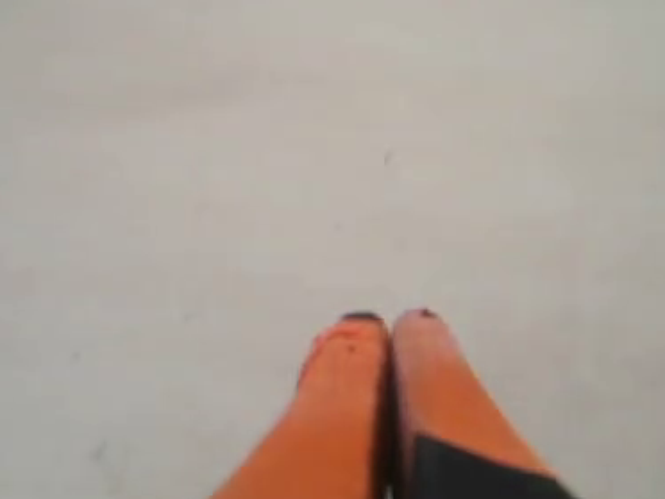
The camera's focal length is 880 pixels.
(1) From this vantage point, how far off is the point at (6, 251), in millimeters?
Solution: Depth: 394 millimeters.
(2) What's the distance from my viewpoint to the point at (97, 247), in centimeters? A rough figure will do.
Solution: 40 centimeters.
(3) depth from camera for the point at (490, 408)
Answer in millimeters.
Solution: The camera is 94 millimeters from the point at (490, 408).
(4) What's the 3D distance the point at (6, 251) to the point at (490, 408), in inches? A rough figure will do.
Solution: 13 inches or so.
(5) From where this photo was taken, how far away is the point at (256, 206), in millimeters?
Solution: 428 millimeters from the camera.
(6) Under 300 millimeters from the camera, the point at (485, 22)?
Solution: no
